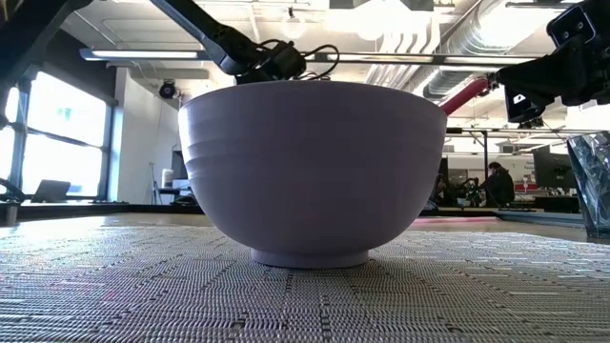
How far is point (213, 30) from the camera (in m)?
0.545
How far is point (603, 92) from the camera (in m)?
0.336
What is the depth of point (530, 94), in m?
0.358
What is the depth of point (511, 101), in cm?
43.8
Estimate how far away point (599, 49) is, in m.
0.319
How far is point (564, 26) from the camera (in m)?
0.366
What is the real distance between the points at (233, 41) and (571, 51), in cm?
47.4
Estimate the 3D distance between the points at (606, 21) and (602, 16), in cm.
0.6
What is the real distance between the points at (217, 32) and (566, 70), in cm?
50.0
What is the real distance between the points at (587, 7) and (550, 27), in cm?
4.5
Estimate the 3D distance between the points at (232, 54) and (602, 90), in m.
0.508
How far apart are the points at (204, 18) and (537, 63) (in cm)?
49.4
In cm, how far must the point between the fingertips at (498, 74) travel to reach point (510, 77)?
1.3
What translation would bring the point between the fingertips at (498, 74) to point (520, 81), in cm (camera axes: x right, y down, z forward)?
1.9, 1.1, -1.0
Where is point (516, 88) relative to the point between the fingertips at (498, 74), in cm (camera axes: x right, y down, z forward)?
2.3, 1.4, 0.4
